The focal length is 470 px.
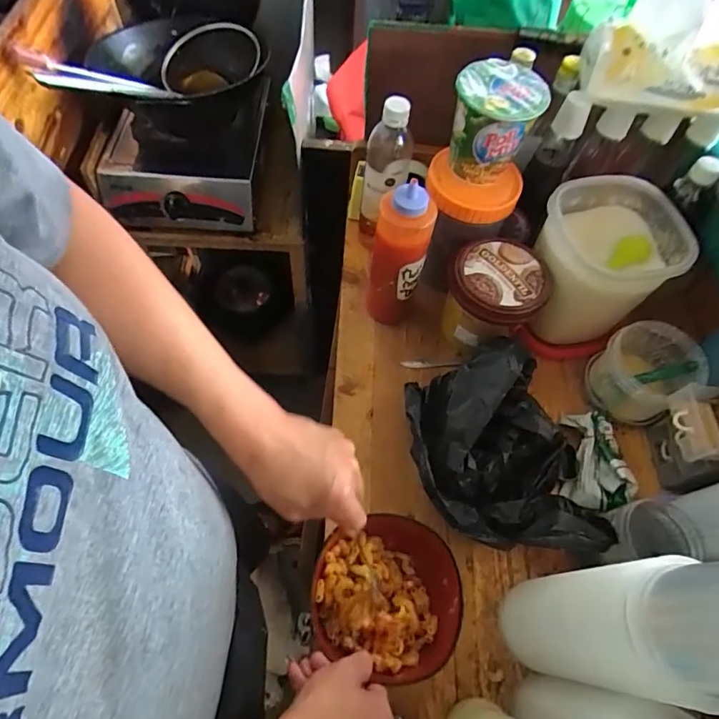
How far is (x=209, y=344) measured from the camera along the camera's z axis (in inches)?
15.59

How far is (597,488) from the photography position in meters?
0.59

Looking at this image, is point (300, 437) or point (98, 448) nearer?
point (98, 448)

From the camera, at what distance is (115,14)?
100.7 cm

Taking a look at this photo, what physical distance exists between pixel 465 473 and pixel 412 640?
0.18 meters

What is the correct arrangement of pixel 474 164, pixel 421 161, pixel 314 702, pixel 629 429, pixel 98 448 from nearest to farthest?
pixel 98 448
pixel 314 702
pixel 474 164
pixel 629 429
pixel 421 161

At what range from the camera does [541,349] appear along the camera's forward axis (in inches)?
26.59

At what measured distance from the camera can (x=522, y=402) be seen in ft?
1.86

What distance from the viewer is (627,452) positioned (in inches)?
25.98

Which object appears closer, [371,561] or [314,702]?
[314,702]

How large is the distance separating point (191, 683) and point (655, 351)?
66.5cm

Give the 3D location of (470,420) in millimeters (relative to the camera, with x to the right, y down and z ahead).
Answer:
(128, 70, 544)

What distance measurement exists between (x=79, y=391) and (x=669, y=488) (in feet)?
2.21

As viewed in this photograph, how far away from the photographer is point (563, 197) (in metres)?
0.62

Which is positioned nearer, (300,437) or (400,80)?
(300,437)

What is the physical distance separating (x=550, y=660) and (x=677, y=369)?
15.77 inches

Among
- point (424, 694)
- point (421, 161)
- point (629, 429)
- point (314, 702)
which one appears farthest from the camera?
point (421, 161)

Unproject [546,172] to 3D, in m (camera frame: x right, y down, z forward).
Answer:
(0.251, -0.251, 0.634)

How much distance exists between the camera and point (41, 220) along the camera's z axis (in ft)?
0.98

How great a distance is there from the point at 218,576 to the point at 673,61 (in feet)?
2.18

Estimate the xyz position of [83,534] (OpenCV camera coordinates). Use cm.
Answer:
(-13.0, 8.2, 22.1)

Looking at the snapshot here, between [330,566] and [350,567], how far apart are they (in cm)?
2.4

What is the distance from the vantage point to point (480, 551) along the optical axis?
569 millimetres
